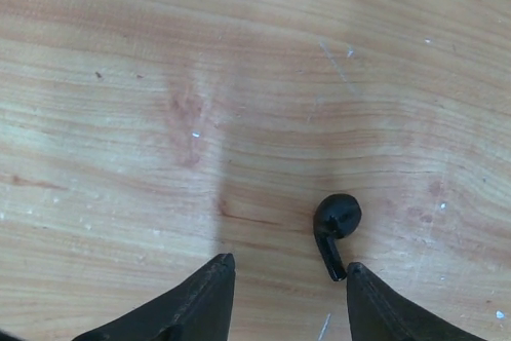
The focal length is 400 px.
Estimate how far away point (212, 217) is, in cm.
14.9
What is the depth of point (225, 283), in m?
0.132
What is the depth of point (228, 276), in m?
0.139
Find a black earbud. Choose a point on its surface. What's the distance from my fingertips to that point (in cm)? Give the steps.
Where the fingertips would meet: at (287, 269), depth ≈ 14.9 cm
Black earbud: at (337, 218), depth ≈ 14.0 cm
Forward = object depth - fingertip depth = 14.0 - 14.9 = -0.9 cm
Right of the fingertips ≈ 1.7 cm
Down from the fingertips ≈ -1.9 cm
Straight-line distance = √(forward² + right² + down²) = √((-0.9)² + 1.7² + (-1.9)²) = 2.7 cm
